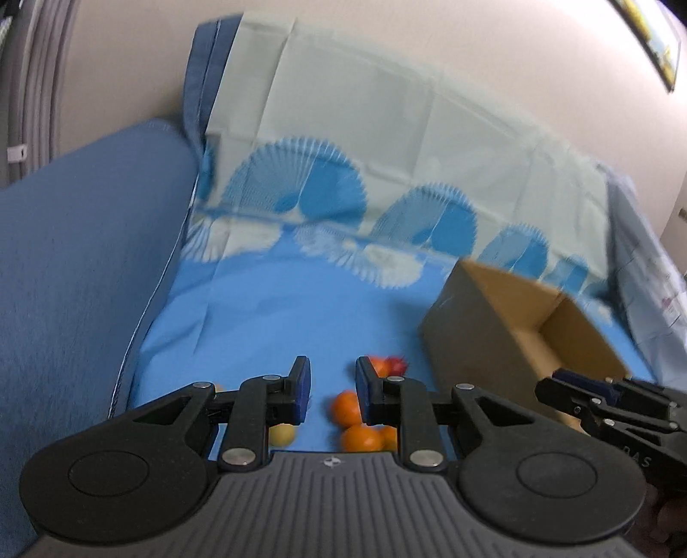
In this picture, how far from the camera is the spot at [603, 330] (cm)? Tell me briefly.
73.4cm or so.
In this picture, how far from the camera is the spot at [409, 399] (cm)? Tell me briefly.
8.9cm or so.
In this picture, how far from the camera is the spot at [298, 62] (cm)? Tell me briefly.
46.2cm or so.
